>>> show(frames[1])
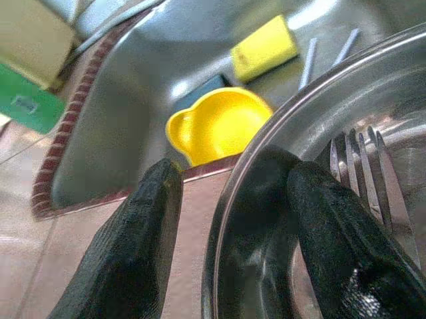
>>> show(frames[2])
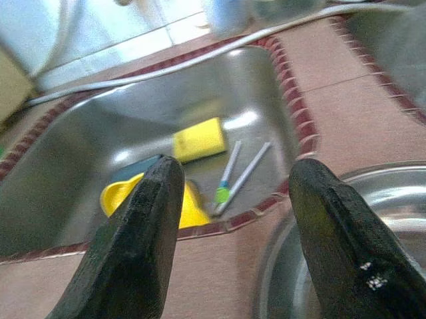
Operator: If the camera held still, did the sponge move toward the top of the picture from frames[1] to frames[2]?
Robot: no
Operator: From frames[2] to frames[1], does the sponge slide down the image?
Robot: no
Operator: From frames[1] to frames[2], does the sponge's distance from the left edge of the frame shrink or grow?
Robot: shrink
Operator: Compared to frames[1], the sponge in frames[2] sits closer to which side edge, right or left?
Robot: left
